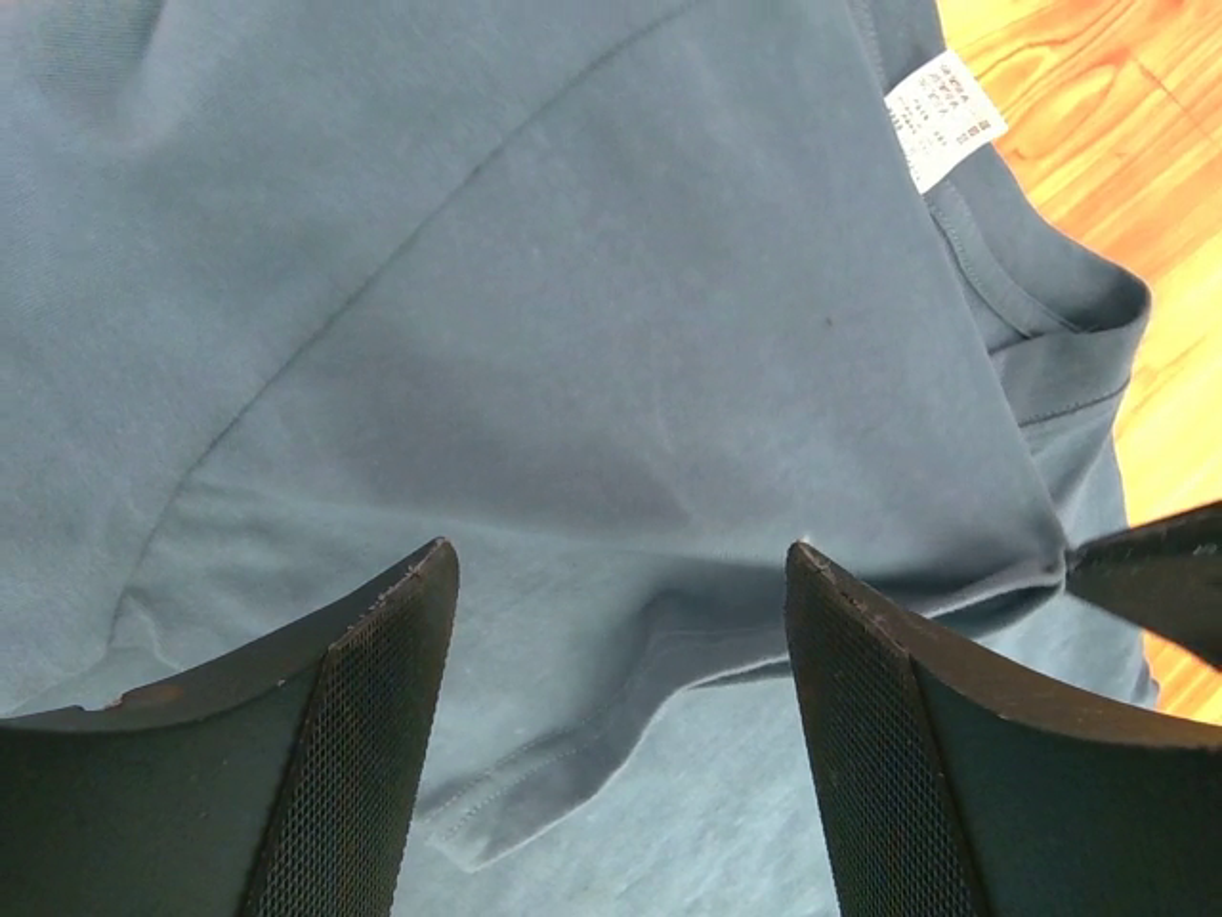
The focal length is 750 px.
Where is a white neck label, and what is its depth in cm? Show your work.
Location: (944, 117)
Endpoints: (905, 78), (965, 159)
Size in the image = √((965 − 905)² + (159 − 78)²) = 101 px
Actual size ≈ 2.7 cm
Depth = focal length × actual size / size in the image = 750 × 2.7 / 101 = 20.0 cm
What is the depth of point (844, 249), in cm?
19.7
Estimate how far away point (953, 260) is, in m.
0.216
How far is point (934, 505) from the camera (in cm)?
20.5
